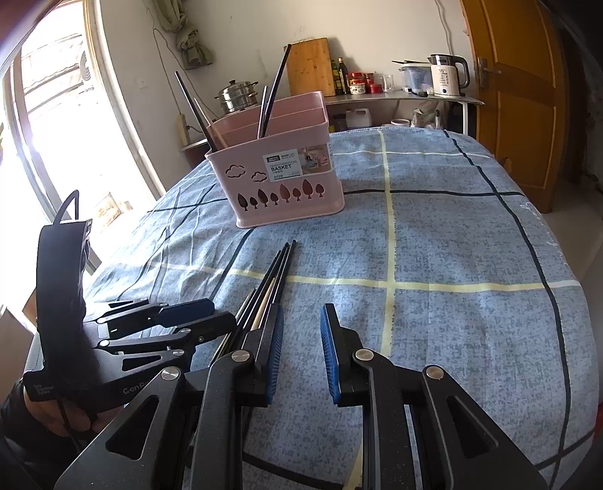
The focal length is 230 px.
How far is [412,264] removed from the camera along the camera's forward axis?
188 mm

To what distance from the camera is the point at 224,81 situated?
135.2cm

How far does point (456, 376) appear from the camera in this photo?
0.110 metres

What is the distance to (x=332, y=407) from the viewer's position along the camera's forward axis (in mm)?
123

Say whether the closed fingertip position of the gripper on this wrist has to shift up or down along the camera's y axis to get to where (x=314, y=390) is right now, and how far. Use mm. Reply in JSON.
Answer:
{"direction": "down", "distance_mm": 54}

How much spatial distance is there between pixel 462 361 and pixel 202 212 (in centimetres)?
40.2

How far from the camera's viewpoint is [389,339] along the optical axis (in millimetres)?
147

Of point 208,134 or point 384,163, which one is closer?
point 208,134

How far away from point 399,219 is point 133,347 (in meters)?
0.263

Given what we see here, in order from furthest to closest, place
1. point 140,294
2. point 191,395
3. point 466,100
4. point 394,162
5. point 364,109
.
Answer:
1. point 364,109
2. point 466,100
3. point 394,162
4. point 140,294
5. point 191,395

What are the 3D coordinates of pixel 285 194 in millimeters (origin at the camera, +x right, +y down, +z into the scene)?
(-17, -70, 271)

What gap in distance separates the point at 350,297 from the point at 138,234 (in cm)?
44.2

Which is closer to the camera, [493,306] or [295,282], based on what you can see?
[493,306]

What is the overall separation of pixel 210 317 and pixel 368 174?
0.291 meters

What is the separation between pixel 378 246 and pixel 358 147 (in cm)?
29.9

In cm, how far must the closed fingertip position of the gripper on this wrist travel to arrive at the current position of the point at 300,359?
4.7

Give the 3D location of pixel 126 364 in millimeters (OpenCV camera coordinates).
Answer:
(-97, 62, 92)

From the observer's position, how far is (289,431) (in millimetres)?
115

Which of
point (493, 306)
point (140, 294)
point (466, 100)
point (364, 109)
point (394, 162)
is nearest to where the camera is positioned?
point (493, 306)

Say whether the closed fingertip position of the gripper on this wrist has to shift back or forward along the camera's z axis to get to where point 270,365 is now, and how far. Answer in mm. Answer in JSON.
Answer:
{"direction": "back", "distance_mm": 52}

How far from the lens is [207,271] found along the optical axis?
0.828ft

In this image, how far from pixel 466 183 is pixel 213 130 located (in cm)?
35.1

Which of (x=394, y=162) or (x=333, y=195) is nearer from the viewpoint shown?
(x=333, y=195)

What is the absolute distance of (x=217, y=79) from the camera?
4.385 ft

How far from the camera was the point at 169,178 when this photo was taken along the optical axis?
4.238 ft

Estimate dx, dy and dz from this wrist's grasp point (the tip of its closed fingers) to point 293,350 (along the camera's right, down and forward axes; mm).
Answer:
(-6, 35, 32)

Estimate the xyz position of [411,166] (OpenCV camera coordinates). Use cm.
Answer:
(17.7, -13.8, 32.0)
